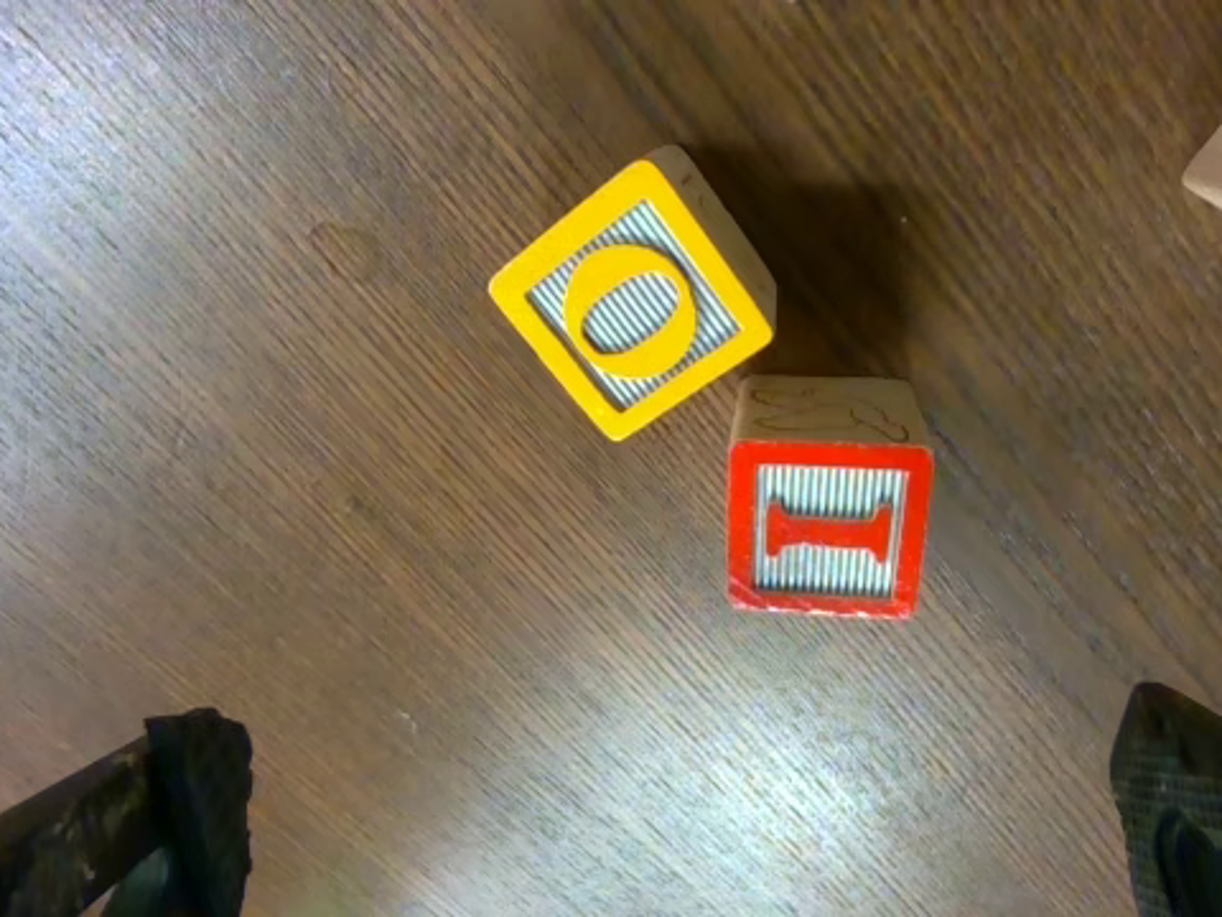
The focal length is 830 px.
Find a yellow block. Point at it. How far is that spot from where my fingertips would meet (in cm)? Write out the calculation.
Where the fingertips would meet: pixel (646, 753), depth ≈ 9.5 cm
Yellow block: pixel (673, 243), depth ≈ 11.3 cm
Forward = object depth - fingertip depth = 11.3 - 9.5 = 1.8 cm
Right of the fingertips ≈ 0.4 cm
Down from the fingertips ≈ -6.3 cm
Total distance = √(forward² + right² + down²) = √(1.8² + 0.4² + (-6.3)²) = 6.6 cm
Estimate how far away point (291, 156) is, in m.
0.146
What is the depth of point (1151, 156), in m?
0.125
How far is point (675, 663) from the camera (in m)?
0.179
